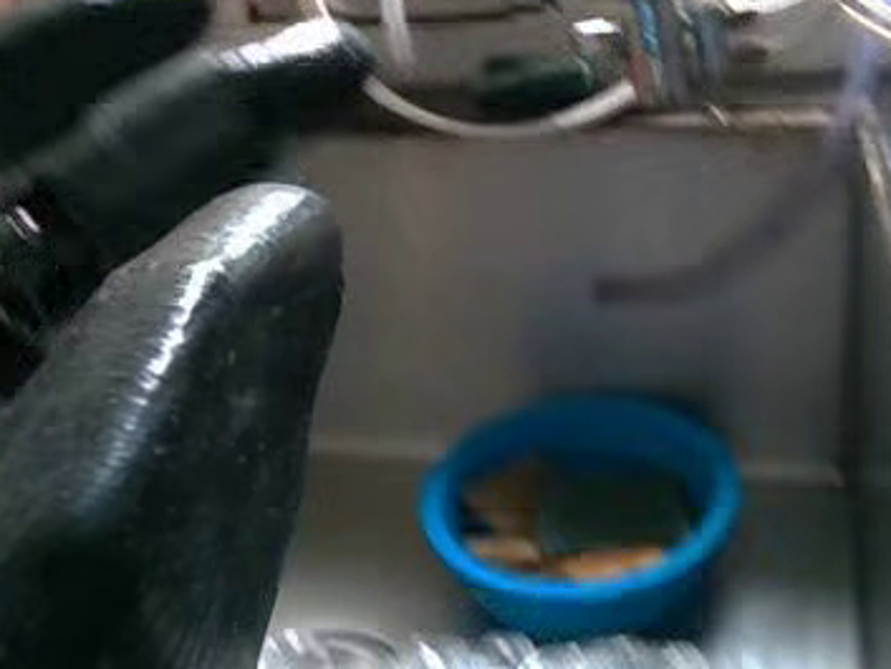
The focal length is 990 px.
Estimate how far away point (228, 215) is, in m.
0.084
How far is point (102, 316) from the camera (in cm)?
6.9
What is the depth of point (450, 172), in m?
0.569
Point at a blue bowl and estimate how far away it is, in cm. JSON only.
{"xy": [566, 427], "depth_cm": 58.4}
